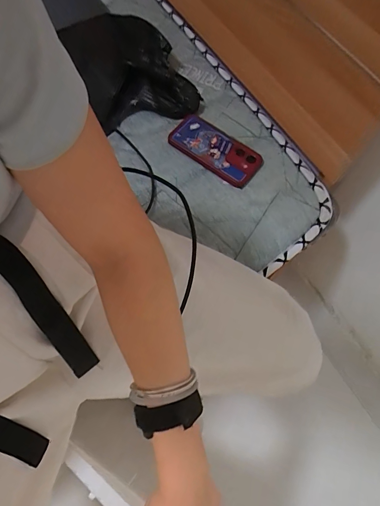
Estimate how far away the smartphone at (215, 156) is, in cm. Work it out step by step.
Opposite edges: (177, 125), (254, 176)
Actual span parallel to the image plane ≈ 16.5 cm
Span in pixels = √((254 - 177)² + (176 - 125)²) = 92 px
Focal length ≈ 340 px
Distance = focal length · actual span / span in pixels = 340 · 16.5 / 92 = 61.0 cm
